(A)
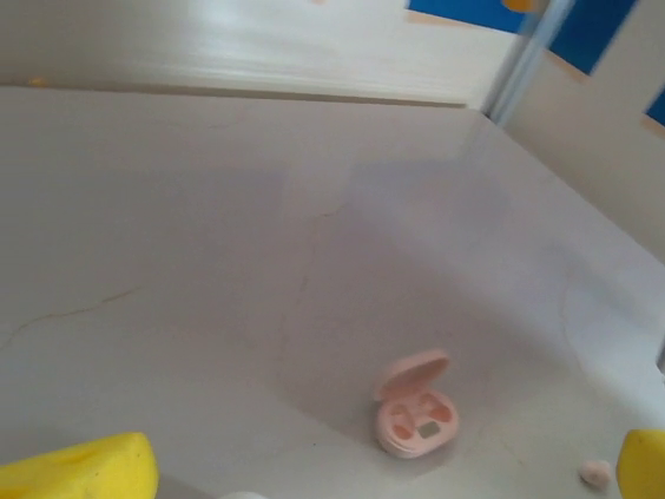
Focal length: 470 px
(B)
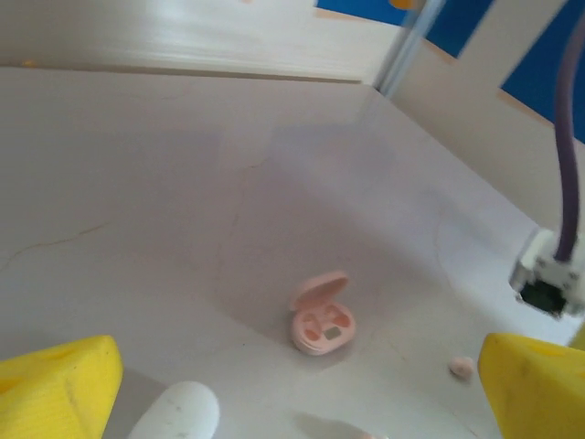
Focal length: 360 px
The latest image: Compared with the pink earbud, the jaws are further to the left in the image.
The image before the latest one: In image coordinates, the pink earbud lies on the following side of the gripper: right.
